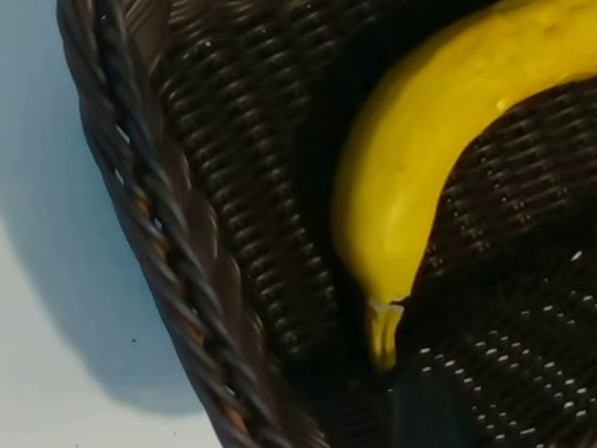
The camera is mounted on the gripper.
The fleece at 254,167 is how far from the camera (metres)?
not in the image
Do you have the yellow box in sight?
no
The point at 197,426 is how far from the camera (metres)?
0.151
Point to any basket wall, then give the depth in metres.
167,242, 0.111 m
